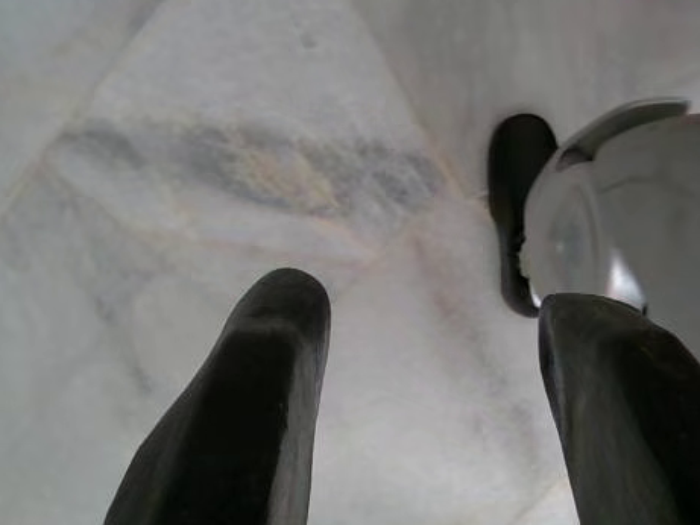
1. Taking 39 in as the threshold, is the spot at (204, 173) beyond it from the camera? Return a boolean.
false
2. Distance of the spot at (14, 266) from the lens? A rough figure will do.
about 68 cm
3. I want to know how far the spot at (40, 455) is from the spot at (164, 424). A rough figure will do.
about 76 cm
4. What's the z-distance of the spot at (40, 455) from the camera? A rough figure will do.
about 72 cm
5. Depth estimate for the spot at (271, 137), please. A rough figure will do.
about 62 cm
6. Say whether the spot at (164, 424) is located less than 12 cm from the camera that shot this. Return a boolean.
true
